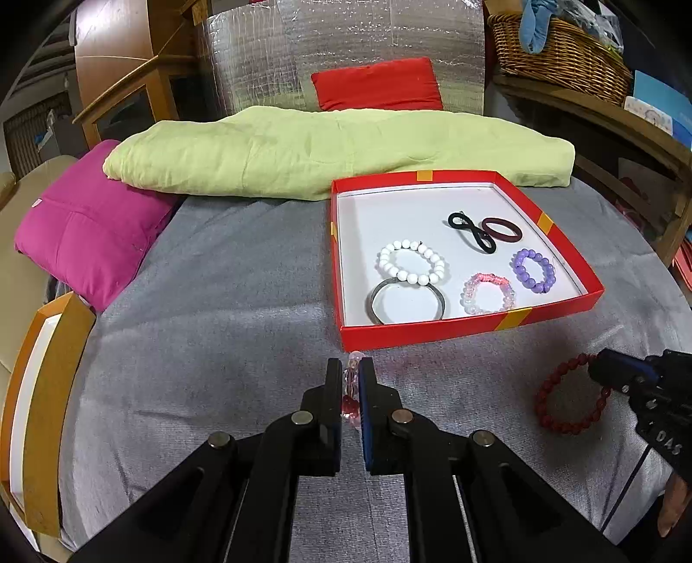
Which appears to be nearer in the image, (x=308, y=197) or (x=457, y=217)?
(x=457, y=217)

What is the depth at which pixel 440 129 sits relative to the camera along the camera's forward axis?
38.9 centimetres

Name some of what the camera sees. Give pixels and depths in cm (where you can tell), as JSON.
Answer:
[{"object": "metal bangle", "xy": [407, 301]}, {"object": "clear pink bead bracelet", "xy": [351, 405]}, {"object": "red box", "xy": [433, 331], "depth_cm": 18.3}]

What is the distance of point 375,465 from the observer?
67mm

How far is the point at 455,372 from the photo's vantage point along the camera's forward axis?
6.96 inches

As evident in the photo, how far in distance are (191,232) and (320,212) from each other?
20.8cm

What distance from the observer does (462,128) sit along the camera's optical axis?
390 millimetres

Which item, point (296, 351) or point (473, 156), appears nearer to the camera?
point (296, 351)

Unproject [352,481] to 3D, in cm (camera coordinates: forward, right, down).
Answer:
(13.6, 0.4, 11.4)

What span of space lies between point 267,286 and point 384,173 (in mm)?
235

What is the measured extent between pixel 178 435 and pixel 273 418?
0.280 ft

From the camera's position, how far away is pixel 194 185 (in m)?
0.33

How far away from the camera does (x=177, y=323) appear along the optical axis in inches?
9.46

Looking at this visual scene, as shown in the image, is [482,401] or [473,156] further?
[473,156]

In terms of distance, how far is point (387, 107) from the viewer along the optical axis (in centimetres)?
66.9

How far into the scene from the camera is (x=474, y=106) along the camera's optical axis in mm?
713

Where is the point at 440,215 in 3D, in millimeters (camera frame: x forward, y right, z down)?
(308, 119, -103)

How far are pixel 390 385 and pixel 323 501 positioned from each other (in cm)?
9.3
